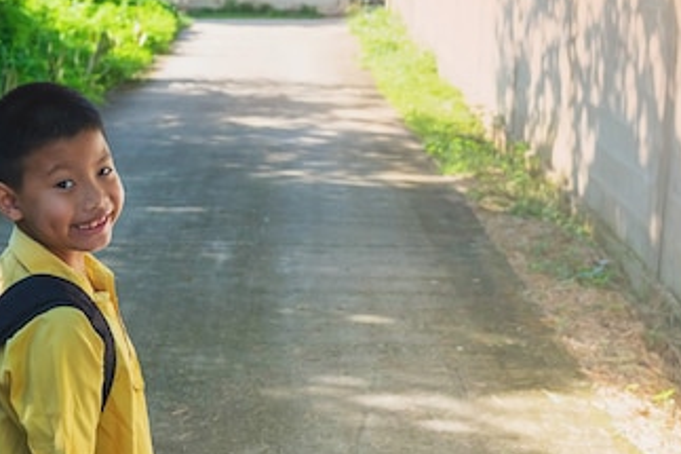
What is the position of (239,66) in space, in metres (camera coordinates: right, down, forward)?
(-1.40, -2.22, 19.60)

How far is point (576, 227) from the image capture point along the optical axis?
9012 mm

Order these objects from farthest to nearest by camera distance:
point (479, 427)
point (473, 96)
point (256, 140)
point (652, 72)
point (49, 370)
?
point (473, 96), point (256, 140), point (652, 72), point (479, 427), point (49, 370)

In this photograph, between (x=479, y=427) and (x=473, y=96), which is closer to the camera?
(x=479, y=427)

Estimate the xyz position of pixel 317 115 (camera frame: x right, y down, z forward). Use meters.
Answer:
(-0.24, -1.14, 14.45)

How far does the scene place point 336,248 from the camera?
8359mm

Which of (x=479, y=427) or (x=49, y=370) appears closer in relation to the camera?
(x=49, y=370)

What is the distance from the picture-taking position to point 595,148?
878 cm

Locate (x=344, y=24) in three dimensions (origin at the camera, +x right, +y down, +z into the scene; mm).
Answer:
(85, -4193, 29417)

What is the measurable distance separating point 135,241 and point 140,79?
941cm

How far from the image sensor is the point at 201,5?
32806 millimetres

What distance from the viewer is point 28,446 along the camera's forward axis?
7.09 ft

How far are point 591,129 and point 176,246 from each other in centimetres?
270

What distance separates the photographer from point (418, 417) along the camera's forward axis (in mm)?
5514

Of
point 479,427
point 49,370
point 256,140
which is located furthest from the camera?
point 256,140

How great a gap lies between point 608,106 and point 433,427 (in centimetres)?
355

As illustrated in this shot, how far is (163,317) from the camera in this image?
6.76 meters

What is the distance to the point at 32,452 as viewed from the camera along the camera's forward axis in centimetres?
210

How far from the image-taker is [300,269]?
25.6 ft

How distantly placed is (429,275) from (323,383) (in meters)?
1.98

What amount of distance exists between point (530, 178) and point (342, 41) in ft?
46.2

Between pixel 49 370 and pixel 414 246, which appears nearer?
pixel 49 370

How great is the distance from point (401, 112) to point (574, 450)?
9646mm
